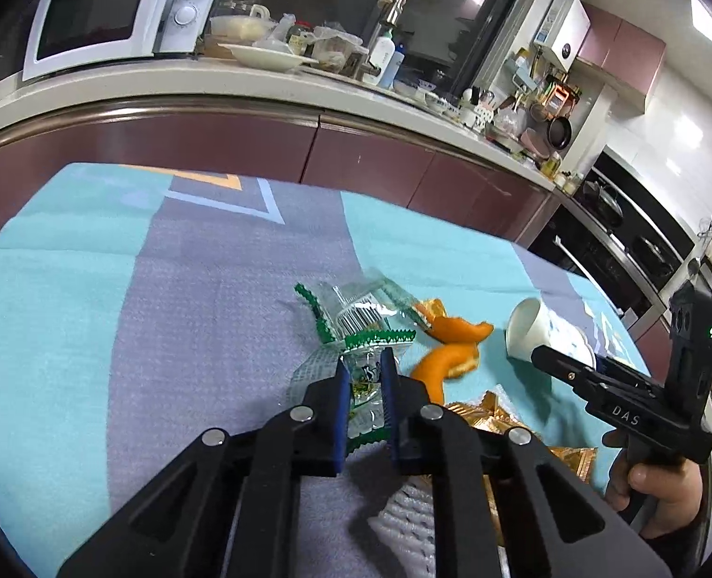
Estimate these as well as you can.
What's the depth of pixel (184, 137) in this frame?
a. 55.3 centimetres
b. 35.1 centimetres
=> b
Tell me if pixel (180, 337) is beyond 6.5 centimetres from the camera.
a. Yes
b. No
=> a
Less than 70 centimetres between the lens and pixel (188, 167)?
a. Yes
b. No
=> a
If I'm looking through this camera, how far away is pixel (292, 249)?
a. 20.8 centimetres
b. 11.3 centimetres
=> a
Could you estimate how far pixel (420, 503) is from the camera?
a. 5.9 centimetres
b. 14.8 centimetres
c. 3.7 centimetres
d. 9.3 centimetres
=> d
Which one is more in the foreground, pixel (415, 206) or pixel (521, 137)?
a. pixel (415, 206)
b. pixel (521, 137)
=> a
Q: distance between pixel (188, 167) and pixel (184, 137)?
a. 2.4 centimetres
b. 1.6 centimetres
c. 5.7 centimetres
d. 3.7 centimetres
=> c
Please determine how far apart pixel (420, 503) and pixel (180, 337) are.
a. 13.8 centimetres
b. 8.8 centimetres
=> a
